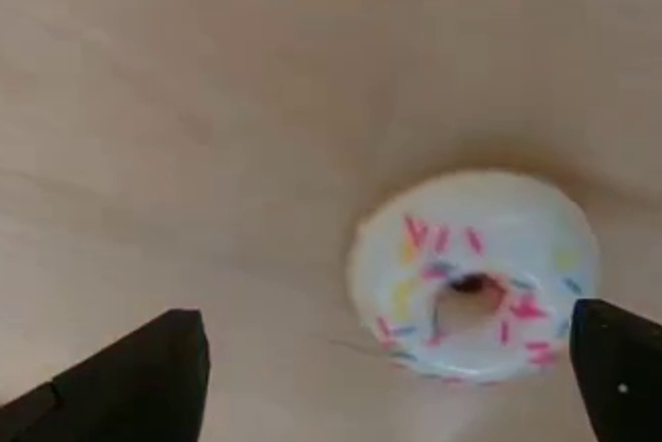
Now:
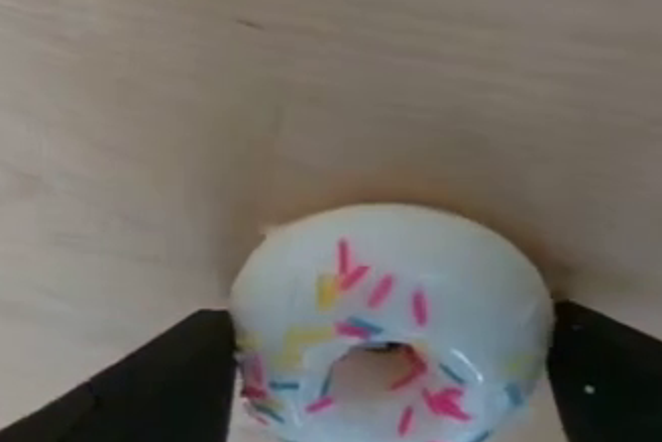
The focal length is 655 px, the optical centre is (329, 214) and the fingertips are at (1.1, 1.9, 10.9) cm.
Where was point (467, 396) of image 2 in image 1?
[538, 297]
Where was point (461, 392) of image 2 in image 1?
[532, 296]
